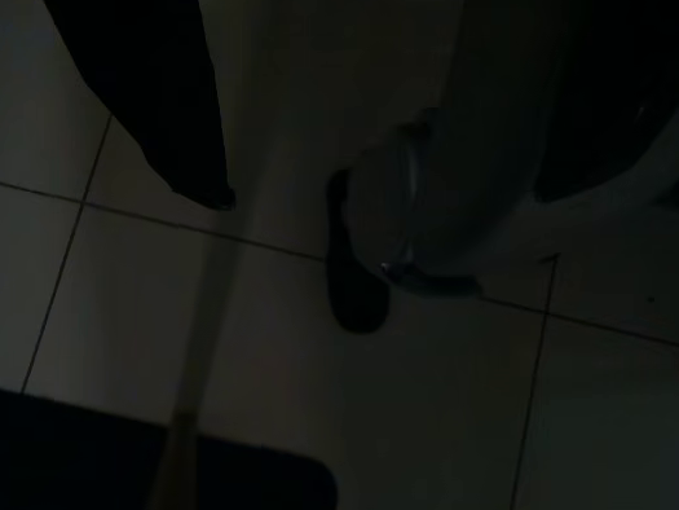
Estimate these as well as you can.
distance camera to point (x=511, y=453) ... 61 cm
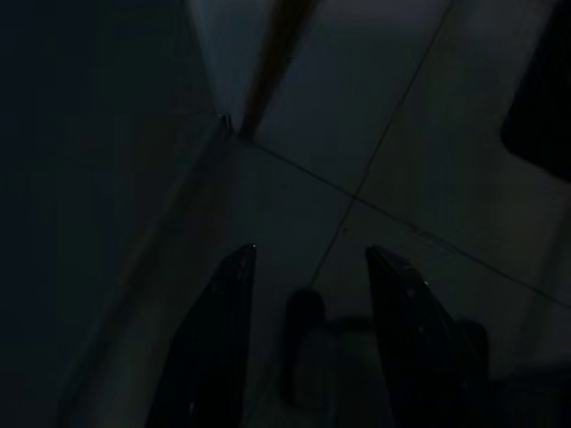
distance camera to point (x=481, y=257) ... 68 cm
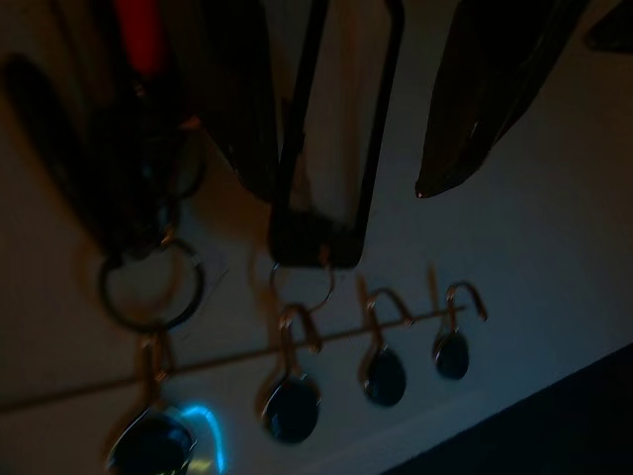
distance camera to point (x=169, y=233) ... 11 cm
